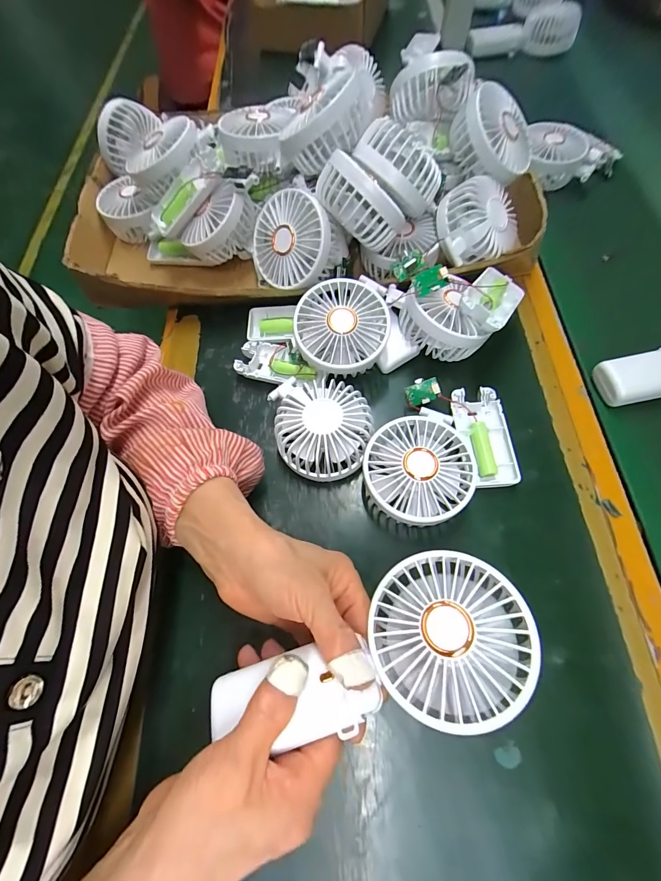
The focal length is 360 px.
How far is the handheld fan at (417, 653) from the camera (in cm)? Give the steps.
Edge pixels: (211, 689), (540, 655)
Real span ~ 18.9 cm
Span in pixels = sqrt((540 - 211)**2 + (689 - 655)**2) = 331 px
Distance from the camera = focal length * real span / span in pixels = 360 * 18.9 / 331 = 20.6 cm
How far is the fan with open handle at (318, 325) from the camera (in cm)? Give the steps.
Edge pixels: (246, 337), (390, 323)
Real span ~ 14.1 cm
Span in pixels = sqrt((390 - 246)**2 + (337 - 323)**2) = 145 px
Distance from the camera = focal length * real span / span in pixels = 360 * 14.1 / 145 = 35.0 cm
